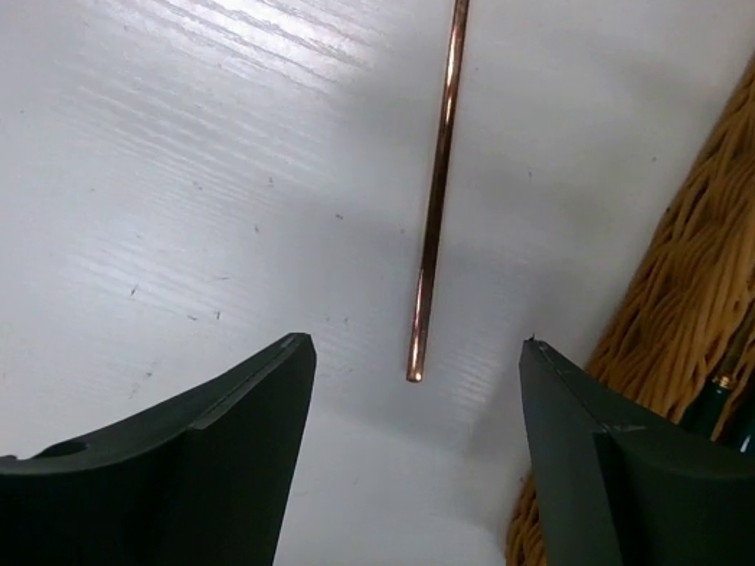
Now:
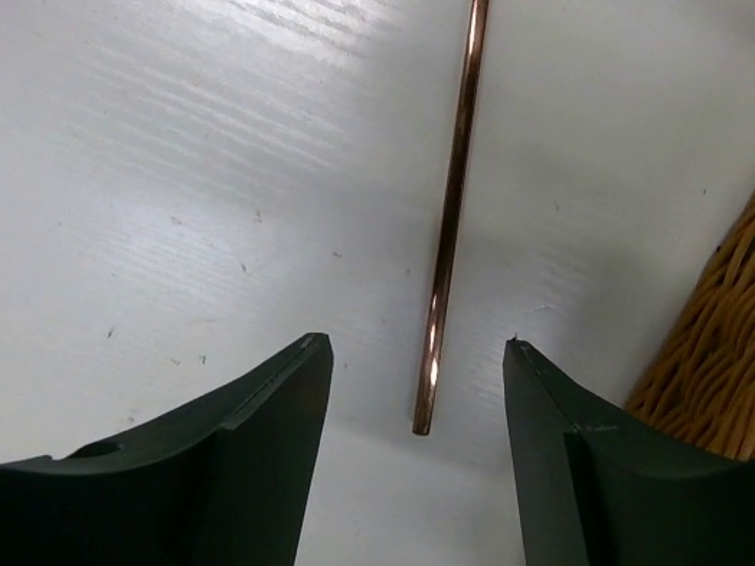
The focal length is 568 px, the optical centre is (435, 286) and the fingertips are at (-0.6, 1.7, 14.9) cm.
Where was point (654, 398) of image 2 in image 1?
[617, 342]
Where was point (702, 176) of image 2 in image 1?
[651, 147]
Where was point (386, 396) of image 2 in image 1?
[381, 348]
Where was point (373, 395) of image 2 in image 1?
[370, 349]
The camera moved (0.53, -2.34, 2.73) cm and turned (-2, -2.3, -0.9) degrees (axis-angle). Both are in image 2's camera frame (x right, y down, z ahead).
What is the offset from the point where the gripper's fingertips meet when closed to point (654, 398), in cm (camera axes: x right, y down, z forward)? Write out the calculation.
In image 1: (617, 342)
Lens distortion: small
Without the rotation = (617, 342) rotated by (2, 2.3, 0.9) degrees = (641, 326)
Disparity in y = 326 - 398 = -72 px
Pixels from centre = 326 - 286 = 40 px
Depth = (focal length × move down - pixels from centre × move ahead) / disparity = (568 × (-2.34) - 40 × 2.73) / (-72) = (-1329.12 - 109.2) / (-72) = -1438.32 / (-72) = 20.0 cm
Right of the camera = (x - centre x) × depth / focal length = (654 - 435) × 20.0 / 568 = 7.7 cm
Down from the camera = (y - centre y) × depth / focal length = (398 - 286) × 20.0 / 568 = 3.9 cm
From the fingertips = (right, down, depth) - fingertips = (7.7, 3.9, 20.0) - (-0.6, 1.7, 14.9) = (8.3, 2.2, 5.1) cm
Would closing now pinch that exact spot? no
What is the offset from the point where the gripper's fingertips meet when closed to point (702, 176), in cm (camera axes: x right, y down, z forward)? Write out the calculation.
In image 1: (651, 147)
Lens distortion: small
Without the rotation = (651, 147) rotated by (2, 2.3, 0.9) degrees = (682, 127)
Disparity in y = 127 - 176 = -49 px
Pixels from centre = 127 - 286 = -159 px
Depth = (focal length × move down - pixels from centre × move ahead) / disparity = (568 × (-2.34) - (-159) × 2.73) / (-49) = (-1329.12 - (-434.07)) / (-49) = -895.05 / (-49) = 18.3 cm
Right of the camera = (x - centre x) × depth / focal length = (702 - 435) × 18.3 / 568 = 8.6 cm
Down from the camera = (y - centre y) × depth / focal length = (176 - 286) × 18.3 / 568 = -3.5 cm
From the fingertips = (right, down, depth) - fingertips = (8.6, -3.5, 18.3) - (-0.6, 1.7, 14.9) = (9.2, -5.2, 3.4) cm
Would closing now pinch that exact spot? no
